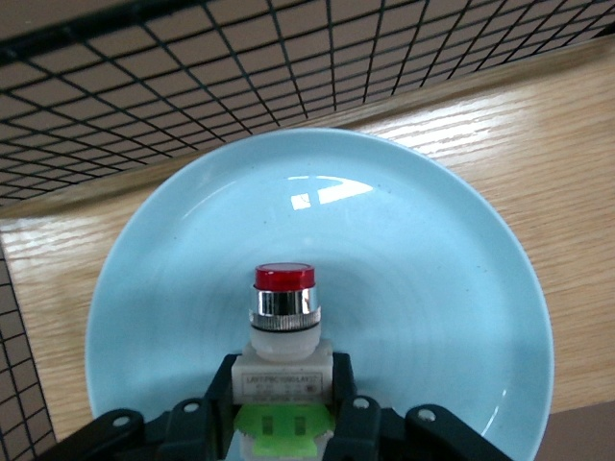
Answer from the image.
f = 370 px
Between the red button at <283, 327> and the plate at <452, 288>, what's the distance in inches? Digits only.
2.8
Find the distance between the red button at <283, 327> and the camera. I need it in inches. Digits only.
5.5
Work out how far the point at <590, 154> is from the point at <467, 419>. I need it in inches. Digits only.
4.8
How far into the scene is the plate at <452, 288>, counting from the camera in inches? Digits only.
6.0
Depth of the point at <467, 419> from the viewer in inches? Digits only.
6.0
What is the distance between the camera and the point at <18, 200> in inches? Digits only.
6.7
What is the depth value of the point at <590, 154> in inches? Digits only.
6.1
